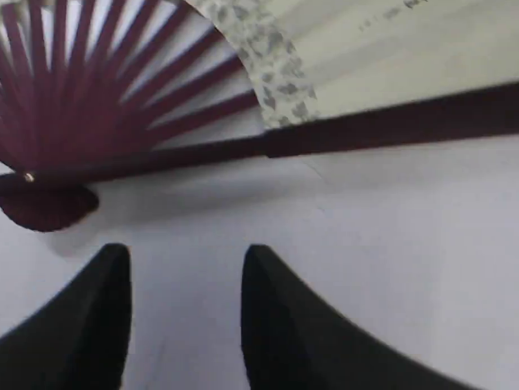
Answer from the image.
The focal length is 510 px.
### how far do the fingers have to go forward to get to the fan @ (76, 94)
0.162 metres

### In this picture, the fan @ (76, 94) is left of the gripper or right?
Left

